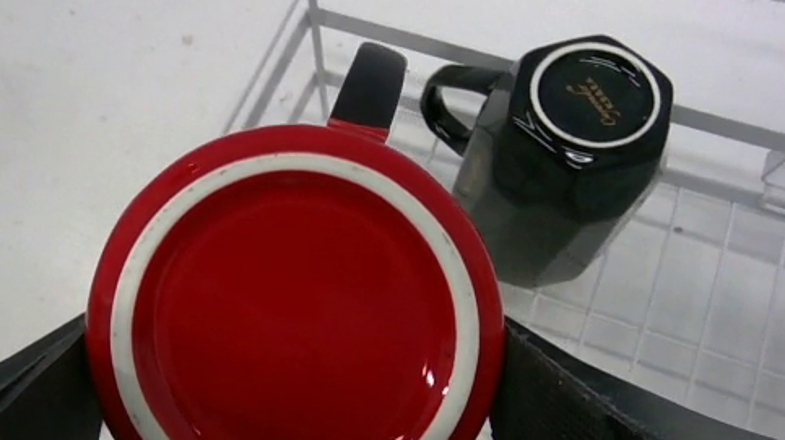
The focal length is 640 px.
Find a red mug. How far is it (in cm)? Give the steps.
Location: (294, 328)
Endpoints: (91, 373), (497, 292)
Size in the image = sqrt((497 - 91)**2 + (373 - 292)**2) = 414 px
Physical size ~ 7.9 cm
Depth = focal length * physical size / size in the image = 640 * 7.9 / 414 = 12.2 cm
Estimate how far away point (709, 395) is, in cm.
33.7
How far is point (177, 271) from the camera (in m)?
0.124
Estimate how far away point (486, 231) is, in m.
0.293
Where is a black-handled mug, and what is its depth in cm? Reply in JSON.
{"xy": [571, 148], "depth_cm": 22.9}
